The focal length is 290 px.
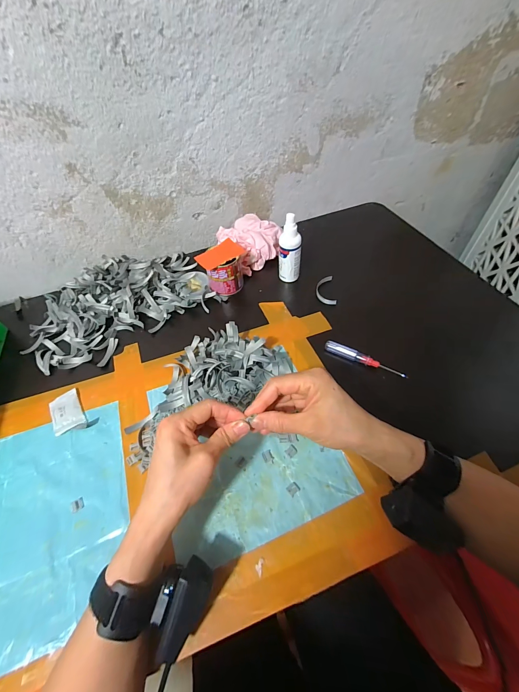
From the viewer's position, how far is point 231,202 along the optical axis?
58.7 centimetres

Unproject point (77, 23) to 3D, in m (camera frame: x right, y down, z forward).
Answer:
(-0.228, -0.404, 0.339)

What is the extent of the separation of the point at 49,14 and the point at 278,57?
0.309m

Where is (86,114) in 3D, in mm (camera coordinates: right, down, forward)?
(-256, -341, 405)

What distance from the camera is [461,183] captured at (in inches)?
30.95

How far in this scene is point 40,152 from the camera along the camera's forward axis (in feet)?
1.365

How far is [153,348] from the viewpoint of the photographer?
0.490 metres

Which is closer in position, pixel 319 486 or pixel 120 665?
pixel 120 665

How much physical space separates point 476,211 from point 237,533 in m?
1.066

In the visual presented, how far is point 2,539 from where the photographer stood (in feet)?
1.081

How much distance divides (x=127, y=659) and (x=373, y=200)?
33.93 inches

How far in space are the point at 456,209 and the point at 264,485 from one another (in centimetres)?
94.3

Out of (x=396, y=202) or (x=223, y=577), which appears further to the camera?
(x=396, y=202)

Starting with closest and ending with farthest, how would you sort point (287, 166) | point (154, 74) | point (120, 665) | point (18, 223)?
1. point (120, 665)
2. point (154, 74)
3. point (18, 223)
4. point (287, 166)

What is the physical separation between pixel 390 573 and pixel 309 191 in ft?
3.181

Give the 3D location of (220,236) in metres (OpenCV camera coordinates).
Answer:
(-0.080, -0.222, 0.577)

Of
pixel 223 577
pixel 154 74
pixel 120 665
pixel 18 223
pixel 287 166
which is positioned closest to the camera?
pixel 120 665

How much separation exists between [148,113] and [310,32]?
0.917ft

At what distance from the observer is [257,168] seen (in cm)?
55.6

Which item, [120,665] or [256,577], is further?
[256,577]

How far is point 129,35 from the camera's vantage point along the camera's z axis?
0.363 m

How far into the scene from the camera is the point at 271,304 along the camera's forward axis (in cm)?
52.7

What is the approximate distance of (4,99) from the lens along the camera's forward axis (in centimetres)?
36.3
